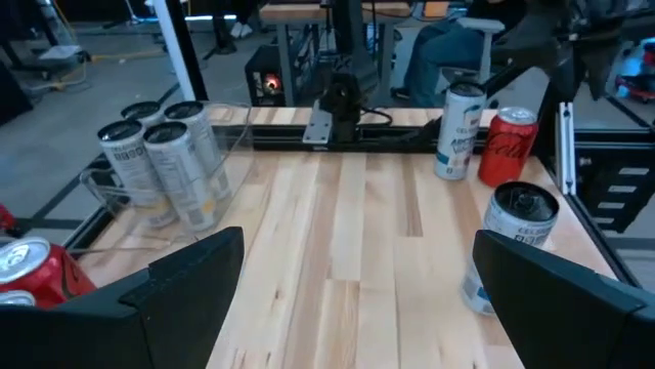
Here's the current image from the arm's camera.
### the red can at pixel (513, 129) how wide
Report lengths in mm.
64

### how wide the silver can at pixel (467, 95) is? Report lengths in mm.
56

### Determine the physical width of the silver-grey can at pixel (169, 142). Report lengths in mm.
54

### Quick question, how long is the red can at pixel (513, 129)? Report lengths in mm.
130

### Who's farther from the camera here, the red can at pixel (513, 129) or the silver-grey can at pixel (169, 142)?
red can

